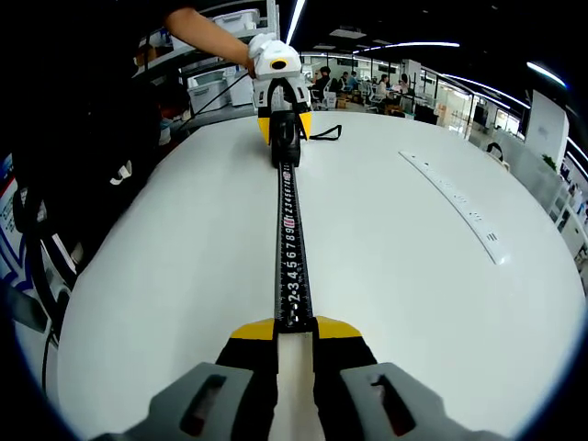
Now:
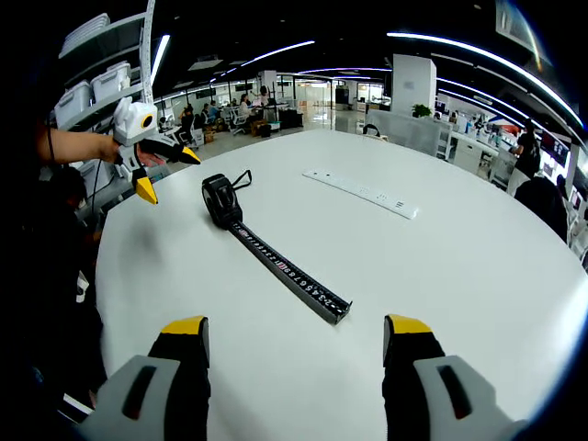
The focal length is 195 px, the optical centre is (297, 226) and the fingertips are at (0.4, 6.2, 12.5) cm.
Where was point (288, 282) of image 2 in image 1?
[278, 242]
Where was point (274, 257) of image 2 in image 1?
[290, 211]
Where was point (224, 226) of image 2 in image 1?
[275, 164]
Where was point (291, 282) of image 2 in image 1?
[280, 244]
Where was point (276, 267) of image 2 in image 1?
[281, 221]
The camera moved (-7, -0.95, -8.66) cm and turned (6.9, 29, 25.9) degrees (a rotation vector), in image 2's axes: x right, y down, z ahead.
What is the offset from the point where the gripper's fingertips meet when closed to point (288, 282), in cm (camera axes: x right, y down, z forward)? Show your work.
Match in image 1: (278, 242)
Lens distortion: small
Without the rotation = (278, 242) rotated by (-6.9, -29, -25.9) degrees = (183, 305)
Parallax in x = 183 − 288 = -105 px
Pixels from centre = 183 − 297 = -114 px
Depth = (focal length × move right − pixels from centre × move ahead) ÷ parallax = (195 × (-7) − (-114) × (-8.66)) ÷ (-105) = (-1365 − 987.24) ÷ (-105) = -2352.24 ÷ (-105) = 22.4 cm
Right of the camera ≈ -1.1 cm
Down from the camera ≈ 6.7 cm
From the fingertips = (right, down, depth) − fingertips = (-1.1, 6.7, 22.4) − (0.4, 6.2, 12.5) = (-1.5, 0.5, 9.9) cm
Is that point where the fingertips would close? no
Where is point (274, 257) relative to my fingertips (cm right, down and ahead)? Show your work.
Match in image 1: (290, 211)
Lens distortion: small
Without the rotation = (290, 211) rotated by (-6.9, -29, -25.9) degrees = (182, 264)
Parallax in x = 182 − 274 = -92 px
Pixels from centre = 182 − 297 = -115 px
Depth = (focal length × move right − pixels from centre × move ahead) ÷ parallax = (195 × (-7) − (-115) × (-8.66)) ÷ (-92) = (-1365 − 995.9) ÷ (-92) = -2360.9 ÷ (-92) = 25.7 cm
Right of the camera = (x − centre x) × depth ÷ focal length = (274 − 297) × 25.7 ÷ 195 = -3.0 cm
Down from the camera = (y − centre y) × depth ÷ focal length = (257 − 226) × 25.7 ÷ 195 = 4.1 cm
From the fingertips = (right, down, depth) − fingertips = (-3.0, 4.1, 25.7) − (0.4, 6.2, 12.5) = (-3.4, -2.1, 13.2) cm
Is that point where the fingertips would close? no
